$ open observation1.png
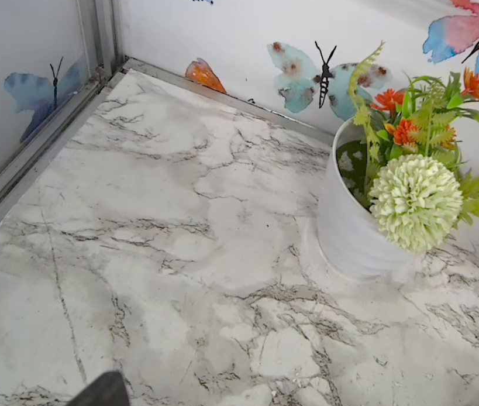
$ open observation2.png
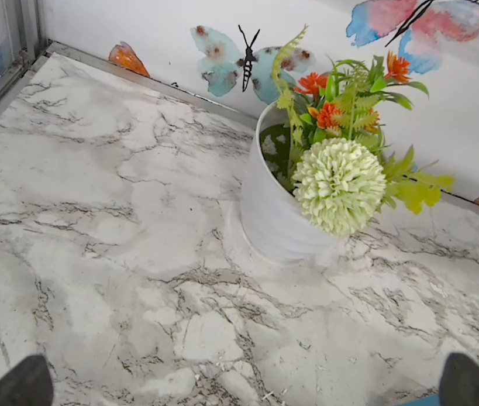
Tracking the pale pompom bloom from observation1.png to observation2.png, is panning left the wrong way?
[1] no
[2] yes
[1] no
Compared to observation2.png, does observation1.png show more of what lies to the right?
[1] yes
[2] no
[2] no
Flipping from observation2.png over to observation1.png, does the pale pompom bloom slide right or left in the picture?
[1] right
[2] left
[1] right
